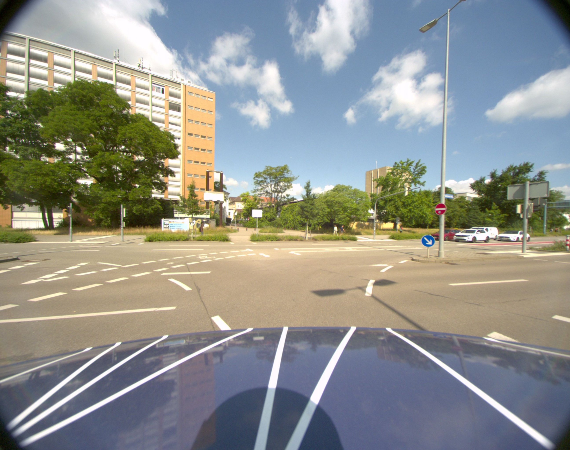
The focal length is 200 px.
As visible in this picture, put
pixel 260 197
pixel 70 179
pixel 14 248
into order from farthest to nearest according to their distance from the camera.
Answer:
pixel 260 197 → pixel 70 179 → pixel 14 248

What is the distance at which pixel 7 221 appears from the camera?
3097 centimetres

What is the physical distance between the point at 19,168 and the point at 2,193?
6.48 m

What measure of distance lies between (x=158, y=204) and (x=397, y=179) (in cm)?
4054

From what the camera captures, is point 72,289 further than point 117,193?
No

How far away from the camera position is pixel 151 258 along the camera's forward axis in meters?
10.2

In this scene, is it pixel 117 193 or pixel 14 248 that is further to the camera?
pixel 117 193

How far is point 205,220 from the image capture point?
29.4m

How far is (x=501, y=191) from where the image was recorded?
179 feet

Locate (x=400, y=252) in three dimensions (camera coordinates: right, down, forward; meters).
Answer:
(7.48, 1.67, 13.13)

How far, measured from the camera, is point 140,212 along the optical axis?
2717cm

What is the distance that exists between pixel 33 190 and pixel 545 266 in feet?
125

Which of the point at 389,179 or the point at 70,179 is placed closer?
the point at 70,179

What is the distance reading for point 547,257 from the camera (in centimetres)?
1124

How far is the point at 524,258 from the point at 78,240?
112 ft

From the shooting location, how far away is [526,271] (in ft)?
24.7

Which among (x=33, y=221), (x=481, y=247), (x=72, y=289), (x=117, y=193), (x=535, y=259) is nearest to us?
(x=72, y=289)

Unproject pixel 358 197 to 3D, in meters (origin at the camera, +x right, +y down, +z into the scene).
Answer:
(10.41, -4.28, 28.78)

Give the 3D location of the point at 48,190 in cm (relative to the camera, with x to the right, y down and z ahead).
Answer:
(-2430, -379, 2050)

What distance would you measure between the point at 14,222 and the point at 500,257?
189ft

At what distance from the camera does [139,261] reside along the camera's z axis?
9.38 metres

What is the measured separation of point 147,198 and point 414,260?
32.6 m

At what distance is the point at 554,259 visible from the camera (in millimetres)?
10730
